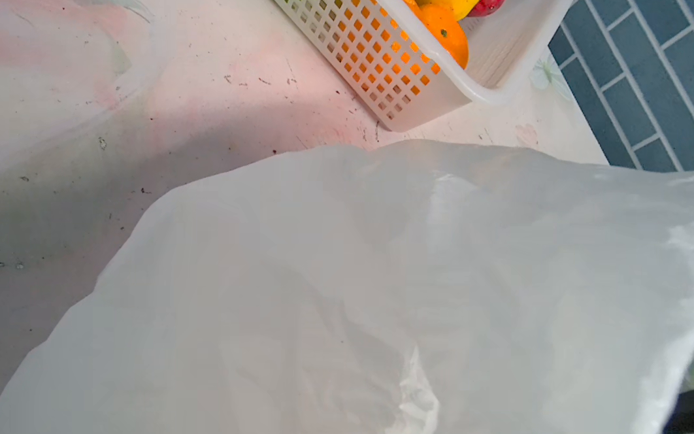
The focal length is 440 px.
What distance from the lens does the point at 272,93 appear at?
13.97 inches

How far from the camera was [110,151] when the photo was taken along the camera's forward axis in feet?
0.90

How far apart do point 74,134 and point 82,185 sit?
1.27 inches

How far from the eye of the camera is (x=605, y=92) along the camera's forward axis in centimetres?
66.0

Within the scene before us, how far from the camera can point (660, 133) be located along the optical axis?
2.029 feet

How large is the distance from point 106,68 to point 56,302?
149 mm

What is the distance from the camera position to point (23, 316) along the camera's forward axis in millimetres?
218

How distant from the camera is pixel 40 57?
0.27 m

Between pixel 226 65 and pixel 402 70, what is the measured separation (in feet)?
0.44

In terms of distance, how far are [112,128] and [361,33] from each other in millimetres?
187

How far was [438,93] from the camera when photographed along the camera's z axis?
32.9 centimetres

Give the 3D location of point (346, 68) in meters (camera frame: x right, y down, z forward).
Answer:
(-0.001, -0.116, 0.380)

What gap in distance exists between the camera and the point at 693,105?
1.926 feet

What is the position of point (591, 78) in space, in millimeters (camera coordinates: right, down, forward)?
(356, -188, 671)

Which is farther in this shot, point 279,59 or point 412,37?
point 279,59

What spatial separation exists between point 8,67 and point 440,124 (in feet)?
1.15

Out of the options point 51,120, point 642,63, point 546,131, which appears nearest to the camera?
point 51,120

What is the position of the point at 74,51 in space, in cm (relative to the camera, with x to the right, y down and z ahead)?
(-17.8, -10.0, 28.6)

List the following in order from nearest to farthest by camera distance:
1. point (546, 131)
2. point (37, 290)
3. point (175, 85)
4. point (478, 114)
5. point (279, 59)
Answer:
point (37, 290) → point (175, 85) → point (279, 59) → point (478, 114) → point (546, 131)

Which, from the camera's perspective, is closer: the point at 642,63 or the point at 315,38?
the point at 315,38

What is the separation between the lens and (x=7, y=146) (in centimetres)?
24.5

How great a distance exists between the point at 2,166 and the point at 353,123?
9.91 inches

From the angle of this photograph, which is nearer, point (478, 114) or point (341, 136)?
point (341, 136)
